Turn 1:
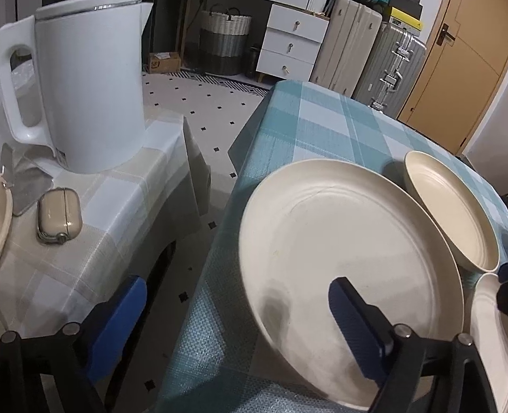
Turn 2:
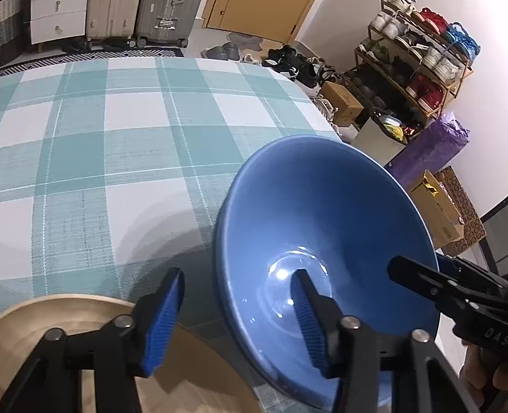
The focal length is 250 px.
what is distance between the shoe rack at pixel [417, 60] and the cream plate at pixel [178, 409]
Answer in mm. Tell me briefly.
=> That's roughly 1598 millimetres.
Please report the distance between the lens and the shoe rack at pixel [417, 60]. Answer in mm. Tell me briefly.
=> About 974 millimetres.
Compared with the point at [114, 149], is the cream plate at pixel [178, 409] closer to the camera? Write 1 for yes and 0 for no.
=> 1
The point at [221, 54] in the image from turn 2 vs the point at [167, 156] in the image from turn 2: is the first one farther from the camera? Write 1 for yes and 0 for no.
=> 1
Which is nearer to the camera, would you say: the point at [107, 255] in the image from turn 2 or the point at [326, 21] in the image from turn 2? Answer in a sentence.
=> It looks like the point at [107, 255] in the image from turn 2 is nearer.
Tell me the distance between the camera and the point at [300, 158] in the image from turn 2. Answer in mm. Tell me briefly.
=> I'd say 157 millimetres.
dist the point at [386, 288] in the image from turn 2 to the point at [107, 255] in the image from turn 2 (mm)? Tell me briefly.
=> 221 millimetres
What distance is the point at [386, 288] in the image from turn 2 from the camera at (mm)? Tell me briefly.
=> It's roughly 171 millimetres from the lens.
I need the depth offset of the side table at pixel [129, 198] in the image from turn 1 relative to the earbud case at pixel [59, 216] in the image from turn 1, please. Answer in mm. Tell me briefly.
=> 70 millimetres behind.
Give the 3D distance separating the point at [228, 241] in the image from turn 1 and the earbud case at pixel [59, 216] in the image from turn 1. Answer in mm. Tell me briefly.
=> I'd say 186 millimetres.
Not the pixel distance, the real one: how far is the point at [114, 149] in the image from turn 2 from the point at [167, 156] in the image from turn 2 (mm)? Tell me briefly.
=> Roughly 56 millimetres.
